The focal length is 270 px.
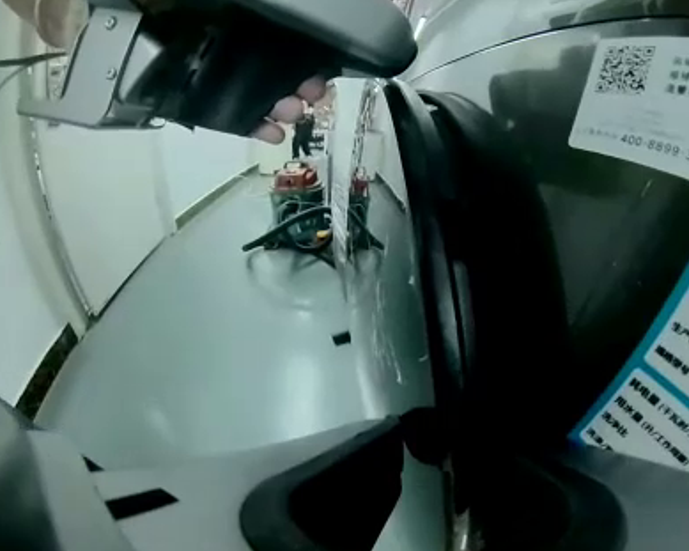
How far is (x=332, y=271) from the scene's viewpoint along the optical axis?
4.574ft

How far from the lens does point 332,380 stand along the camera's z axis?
2.724 feet

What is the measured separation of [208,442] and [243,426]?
0.114 metres

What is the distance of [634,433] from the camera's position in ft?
0.105

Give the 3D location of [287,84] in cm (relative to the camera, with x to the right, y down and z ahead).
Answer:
(-3.4, -9.6, 12.6)

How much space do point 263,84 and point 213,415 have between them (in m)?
0.890

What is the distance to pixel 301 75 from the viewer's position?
12.4 cm

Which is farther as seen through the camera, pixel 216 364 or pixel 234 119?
pixel 216 364

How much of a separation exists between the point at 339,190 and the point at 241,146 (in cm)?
247.2

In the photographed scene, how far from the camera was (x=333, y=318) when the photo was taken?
108.8 cm

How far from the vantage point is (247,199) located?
8.652 feet

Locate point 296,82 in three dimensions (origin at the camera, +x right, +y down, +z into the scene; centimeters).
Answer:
(-3.0, -9.7, 12.6)

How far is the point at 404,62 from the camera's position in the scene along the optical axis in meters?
0.103

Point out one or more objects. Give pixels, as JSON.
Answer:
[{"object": "black-rimmed door", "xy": [468, 275]}]

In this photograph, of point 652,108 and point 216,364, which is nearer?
point 652,108

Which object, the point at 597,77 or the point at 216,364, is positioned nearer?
the point at 597,77

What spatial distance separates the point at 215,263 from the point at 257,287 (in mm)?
440

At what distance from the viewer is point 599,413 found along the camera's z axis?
4.4 cm
